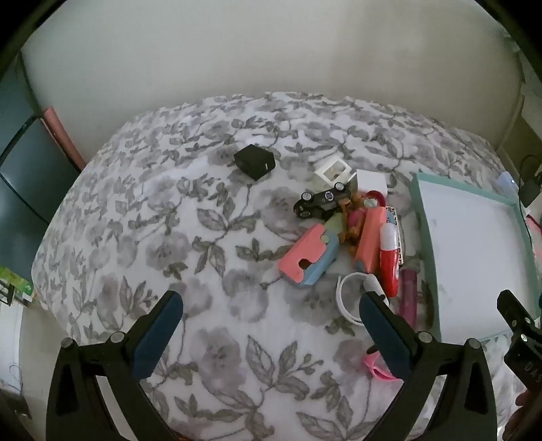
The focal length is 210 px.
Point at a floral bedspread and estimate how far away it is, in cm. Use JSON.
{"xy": [262, 357], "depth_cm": 18.1}
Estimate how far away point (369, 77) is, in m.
0.38
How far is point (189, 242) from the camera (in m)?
0.26
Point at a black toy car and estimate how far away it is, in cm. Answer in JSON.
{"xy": [320, 206], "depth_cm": 23.1}
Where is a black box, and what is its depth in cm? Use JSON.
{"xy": [254, 161], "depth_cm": 27.8}
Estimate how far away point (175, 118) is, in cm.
47.4
